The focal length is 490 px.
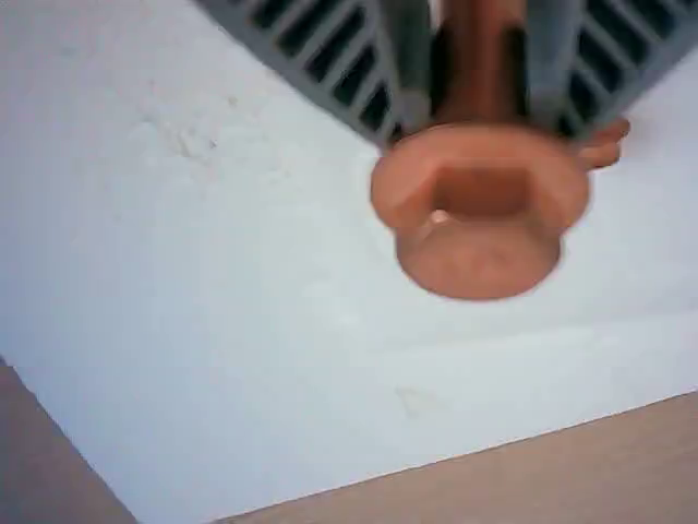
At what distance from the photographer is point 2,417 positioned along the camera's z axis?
0.771 ft

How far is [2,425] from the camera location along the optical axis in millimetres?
233

